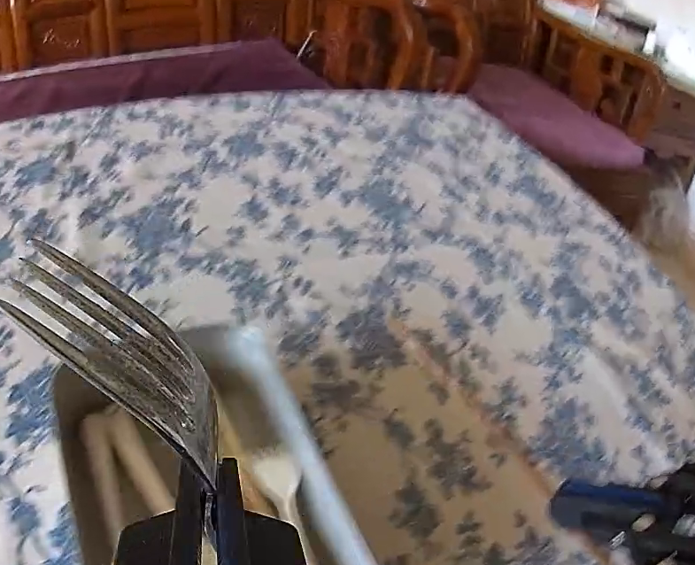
<question>So how far away from us is the spot at <7, 438> in this picture, in millimeters?</question>
<answer>271 mm.</answer>
<question>At what distance from the camera does the spot at <40, 136> appear, in millimeters?</question>
<answer>560 mm.</answer>
<question>How much further away from here is the spot at <586, 302> than the spot at <333, 505>, in millimeters?</question>
<answer>262 mm.</answer>
